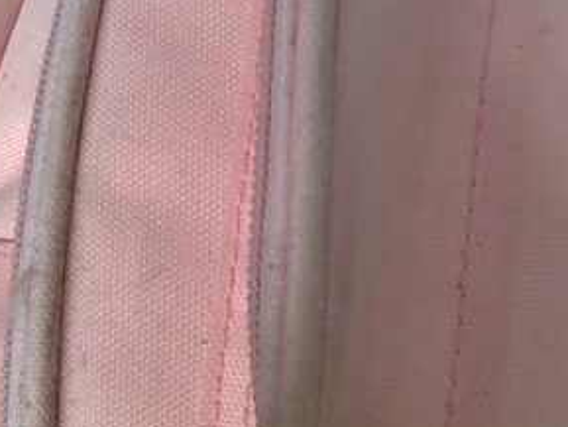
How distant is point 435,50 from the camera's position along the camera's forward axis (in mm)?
109

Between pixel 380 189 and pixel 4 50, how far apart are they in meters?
0.085

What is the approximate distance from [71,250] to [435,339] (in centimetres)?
5.4

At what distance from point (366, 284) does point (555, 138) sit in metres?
0.034

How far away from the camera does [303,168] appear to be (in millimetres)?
88

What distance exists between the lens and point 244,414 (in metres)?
0.109

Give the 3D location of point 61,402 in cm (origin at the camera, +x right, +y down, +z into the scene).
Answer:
(-3.2, 2.7, 11.2)

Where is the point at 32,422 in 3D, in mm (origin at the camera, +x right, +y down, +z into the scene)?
(-36, 30, 110)

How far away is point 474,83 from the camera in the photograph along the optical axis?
0.113 metres

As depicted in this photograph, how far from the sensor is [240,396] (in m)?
0.111

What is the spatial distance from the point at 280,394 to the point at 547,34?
0.214 feet

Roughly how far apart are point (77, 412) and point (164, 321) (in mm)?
18

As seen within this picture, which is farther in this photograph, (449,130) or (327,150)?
(449,130)

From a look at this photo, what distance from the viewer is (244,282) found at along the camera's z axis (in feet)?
0.368

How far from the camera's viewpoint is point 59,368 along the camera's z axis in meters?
0.112

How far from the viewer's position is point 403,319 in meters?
0.104

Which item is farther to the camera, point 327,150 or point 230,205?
point 230,205

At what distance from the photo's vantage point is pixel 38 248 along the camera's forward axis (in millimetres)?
113

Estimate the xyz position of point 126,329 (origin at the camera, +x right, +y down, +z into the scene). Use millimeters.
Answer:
(-23, 17, 113)

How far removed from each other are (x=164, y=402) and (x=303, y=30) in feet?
0.184
